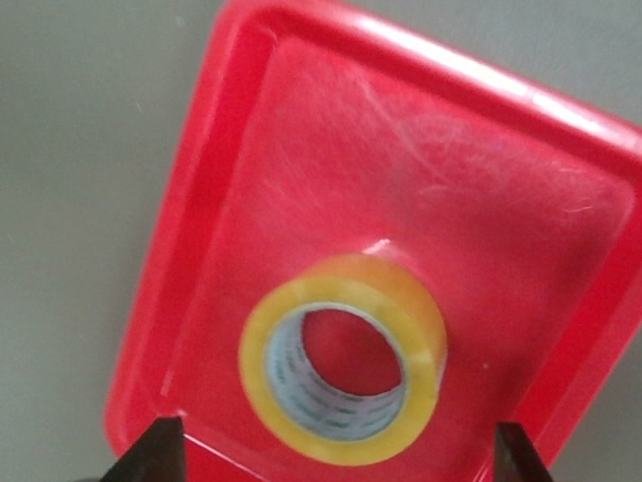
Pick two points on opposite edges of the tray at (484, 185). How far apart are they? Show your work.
Real span ≈ 26.5 cm
Opposite edges: (159, 215), (592, 399)
Span in the image = √((592 - 159)² + (399 - 215)²) = 470 px
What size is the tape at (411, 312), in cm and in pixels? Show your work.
Real span ≈ 11.8 cm
Opposite edges: (259, 414), (440, 314)
Span in the image = √((440 - 259)² + (414 - 314)²) = 207 px
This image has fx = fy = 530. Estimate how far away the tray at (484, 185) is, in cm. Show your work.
Depth = focal length · real span / span in the image = 530 · 26.5 / 470 = 29.9 cm
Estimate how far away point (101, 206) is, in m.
0.356
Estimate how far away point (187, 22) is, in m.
0.313
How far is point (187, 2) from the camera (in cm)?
31.0
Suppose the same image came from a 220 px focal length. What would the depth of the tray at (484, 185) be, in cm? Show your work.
Depth = focal length · real span / span in the image = 220 · 26.5 / 470 = 12.4 cm
